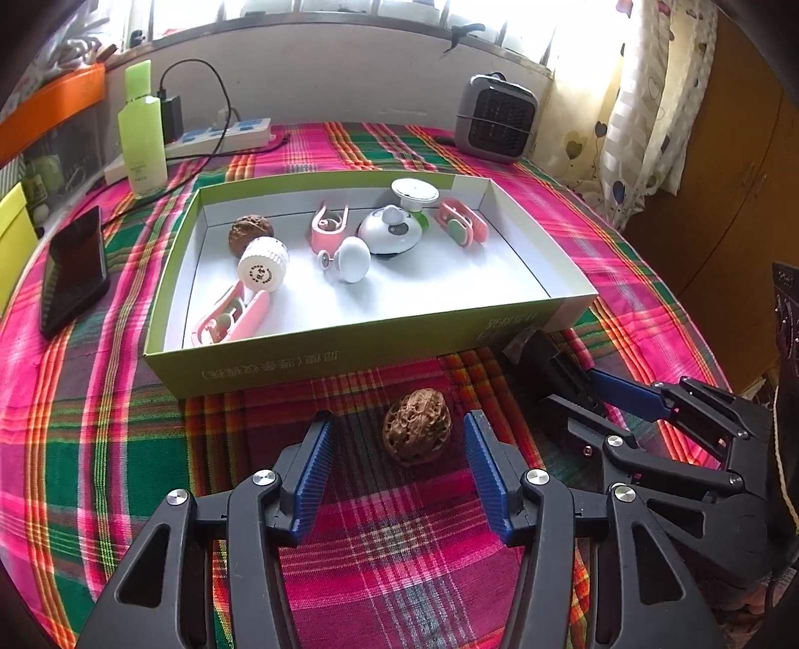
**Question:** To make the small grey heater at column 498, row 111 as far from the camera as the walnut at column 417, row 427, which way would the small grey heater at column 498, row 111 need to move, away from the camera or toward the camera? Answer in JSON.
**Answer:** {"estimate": "toward the camera"}

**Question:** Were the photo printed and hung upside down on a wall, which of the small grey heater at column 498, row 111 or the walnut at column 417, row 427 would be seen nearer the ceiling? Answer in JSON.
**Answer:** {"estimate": "the walnut"}

